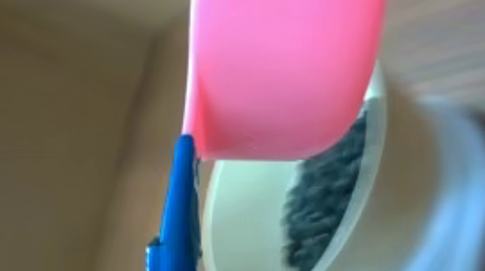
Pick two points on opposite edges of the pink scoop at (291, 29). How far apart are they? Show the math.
True size ~ 3.9 cm
Edges: (192, 23), (380, 35)
Size in pixels = sqrt((380 - 192)**2 + (35 - 23)**2) = 188 px
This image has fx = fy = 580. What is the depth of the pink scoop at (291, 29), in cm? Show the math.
Distance from the camera = focal length * true size / size in pixels = 580 * 3.9 / 188 = 12.0 cm
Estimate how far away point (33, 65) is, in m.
1.042
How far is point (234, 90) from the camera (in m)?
0.123
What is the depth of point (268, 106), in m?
0.124
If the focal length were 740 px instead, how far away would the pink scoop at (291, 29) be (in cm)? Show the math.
Distance from the camera = focal length * true size / size in pixels = 740 * 3.9 / 188 = 15.4 cm
